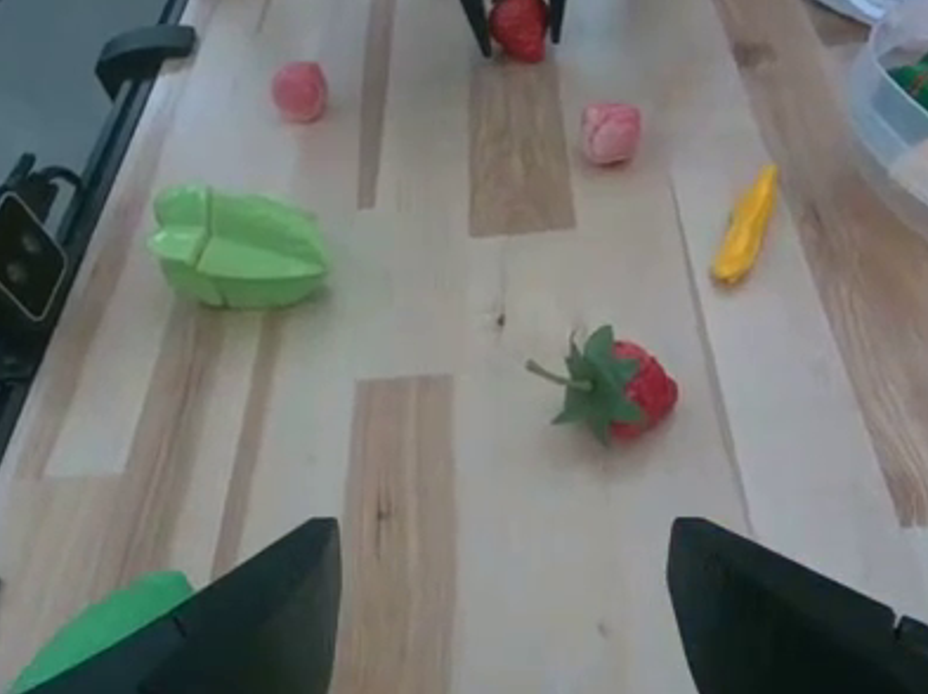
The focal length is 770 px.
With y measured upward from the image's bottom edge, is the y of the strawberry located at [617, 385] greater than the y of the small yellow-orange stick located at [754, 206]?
no
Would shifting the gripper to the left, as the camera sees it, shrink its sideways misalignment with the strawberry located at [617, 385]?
no
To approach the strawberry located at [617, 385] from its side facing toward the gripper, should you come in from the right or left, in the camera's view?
left
